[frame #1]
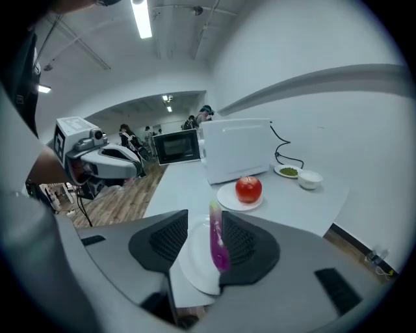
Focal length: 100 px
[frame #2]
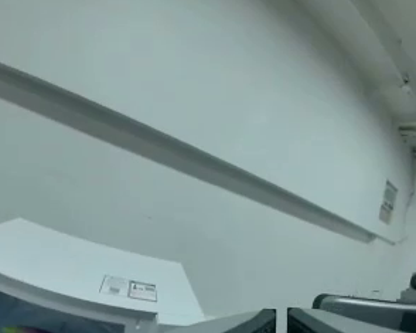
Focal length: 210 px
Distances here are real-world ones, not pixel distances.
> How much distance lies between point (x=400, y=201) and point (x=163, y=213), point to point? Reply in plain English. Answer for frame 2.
Measured in 3D, the distance from point (x=400, y=201) to point (x=163, y=213) is 10.6ft.
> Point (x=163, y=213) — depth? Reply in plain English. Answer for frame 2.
From where the picture was taken, point (x=163, y=213) is about 4.6ft away.
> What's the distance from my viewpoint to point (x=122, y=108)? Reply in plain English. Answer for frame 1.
Along the camera's viewing axis, point (x=122, y=108) is 11.0ft out.
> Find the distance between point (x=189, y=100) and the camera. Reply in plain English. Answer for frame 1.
Point (x=189, y=100) appears at a camera distance of 13.0ft.
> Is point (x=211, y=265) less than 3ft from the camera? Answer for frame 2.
no
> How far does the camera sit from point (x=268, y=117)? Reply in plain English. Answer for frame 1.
The picture puts point (x=268, y=117) at a depth of 4.0ft.
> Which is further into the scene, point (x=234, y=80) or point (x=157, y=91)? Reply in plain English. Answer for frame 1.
Checking point (x=234, y=80) against point (x=157, y=91), the farther from the camera turns out to be point (x=157, y=91).
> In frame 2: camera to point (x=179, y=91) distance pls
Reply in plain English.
The depth of point (x=179, y=91) is 4.4ft.
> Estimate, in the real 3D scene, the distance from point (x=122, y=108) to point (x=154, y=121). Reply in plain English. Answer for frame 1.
The direct distance between point (x=122, y=108) and point (x=154, y=121) works out to 5.6ft.
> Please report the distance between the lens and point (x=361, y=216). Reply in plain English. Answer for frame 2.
The camera is separated from point (x=361, y=216) by 6.3ft.
